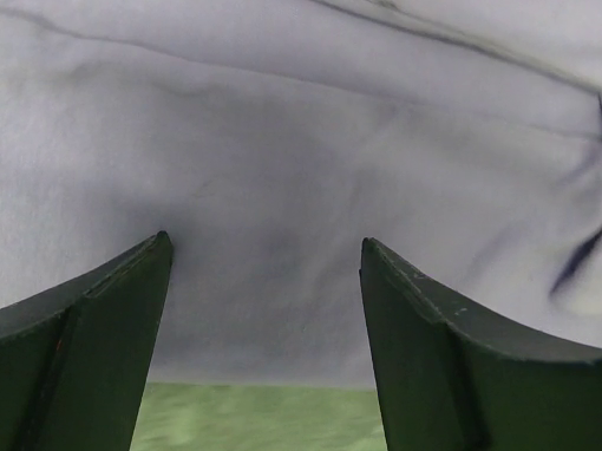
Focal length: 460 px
The cloth at [111, 91] is positioned to the gripper's left.
